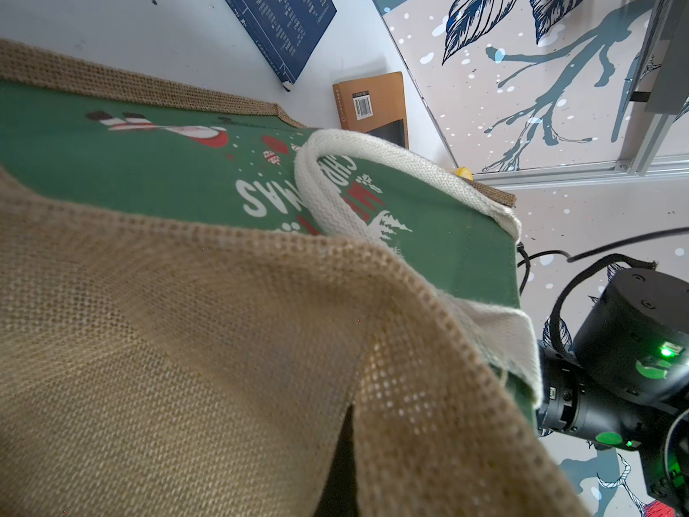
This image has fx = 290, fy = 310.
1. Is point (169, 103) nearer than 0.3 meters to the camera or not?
Yes.
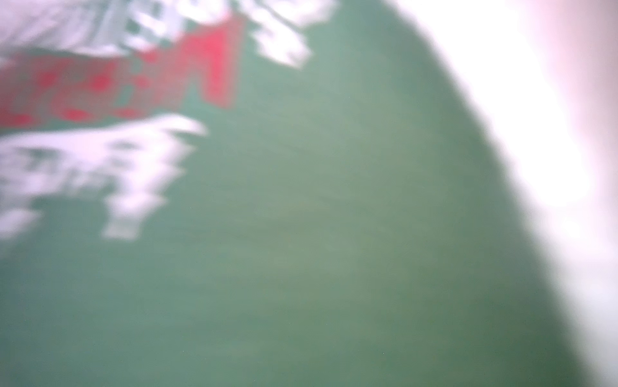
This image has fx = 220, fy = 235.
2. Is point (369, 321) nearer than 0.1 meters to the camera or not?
Yes.
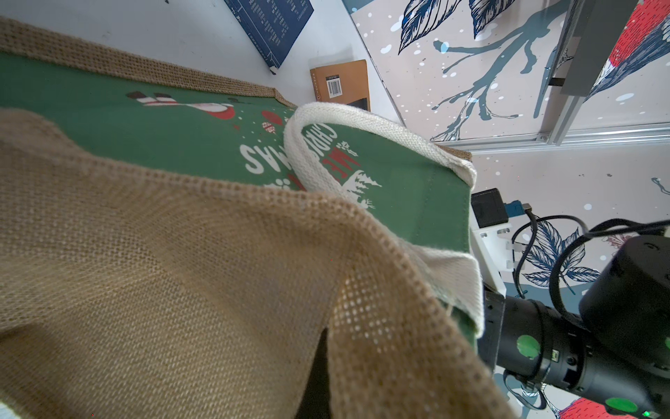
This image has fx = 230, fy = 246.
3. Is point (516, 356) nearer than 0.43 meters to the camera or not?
Yes.
